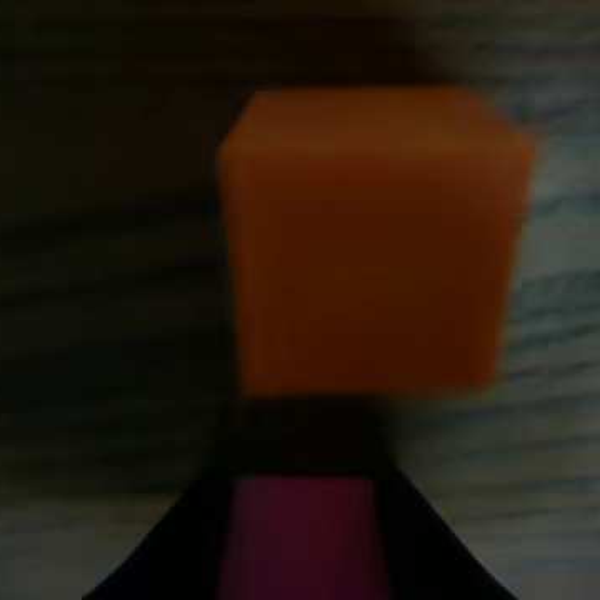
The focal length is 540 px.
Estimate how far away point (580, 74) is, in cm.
6.4
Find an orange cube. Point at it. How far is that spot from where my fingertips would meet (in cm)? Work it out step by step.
Where the fingertips would meet: at (297, 501), depth ~ 9.6 cm
Orange cube: at (377, 174), depth ~ 4.6 cm
Forward = object depth - fingertip depth = 4.6 - 9.6 = -5.0 cm
Right of the fingertips ~ 0.7 cm
Down from the fingertips ~ -4.6 cm
Distance = sqrt(forward**2 + right**2 + down**2) = sqrt((-5.0)**2 + 0.7**2 + (-4.6)**2) = 6.8 cm
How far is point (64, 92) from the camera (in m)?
0.066
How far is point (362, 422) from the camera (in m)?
0.091
